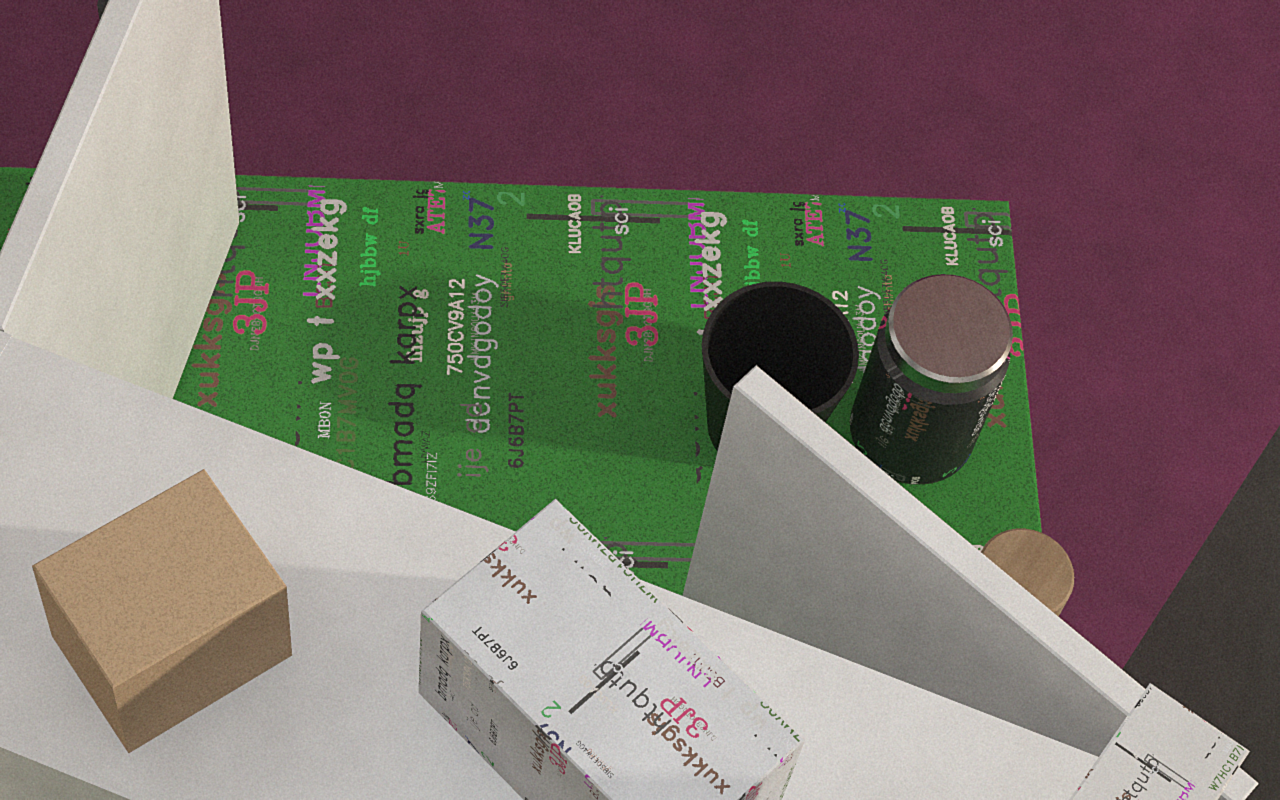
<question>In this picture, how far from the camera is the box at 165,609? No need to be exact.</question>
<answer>Approx. 3 ft.</answer>
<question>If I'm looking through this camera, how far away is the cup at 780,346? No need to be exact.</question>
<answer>Approx. 5 ft.</answer>
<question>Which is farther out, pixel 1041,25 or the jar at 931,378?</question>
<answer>Pixel 1041,25.</answer>
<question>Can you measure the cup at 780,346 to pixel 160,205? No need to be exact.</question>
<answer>Approx. 1 ft.</answer>
